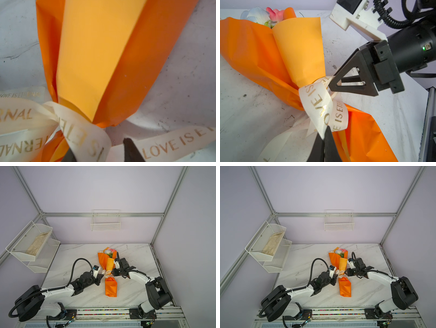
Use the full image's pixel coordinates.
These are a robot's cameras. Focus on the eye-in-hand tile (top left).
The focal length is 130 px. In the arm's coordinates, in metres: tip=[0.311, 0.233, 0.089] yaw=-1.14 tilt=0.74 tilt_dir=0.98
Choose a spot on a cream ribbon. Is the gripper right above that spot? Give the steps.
Cream ribbon: at (82, 131)
Where the gripper would land: (99, 145)
Error right in the image ≈ -0.003 m
Error up in the image ≈ 0.013 m
Image right, in the arm's axes = (cos(yaw), sin(yaw)) = (cos(-1.14), sin(-1.14)) = (0.418, -0.909)
Image up, in the arm's axes = (-sin(yaw), cos(yaw)) = (0.909, 0.418)
Move = error right × image right + error up × image up = -0.003 × (0.418, -0.909) + 0.013 × (0.909, 0.418) = (0.011, 0.008) m
New position = tip + move = (0.311, 0.233) + (0.011, 0.008) = (0.322, 0.241) m
Length of the move = √(0.011² + 0.008²) = 0.014 m
Lined up (within 0.02 m)? 0.014 < 0.02, so yes
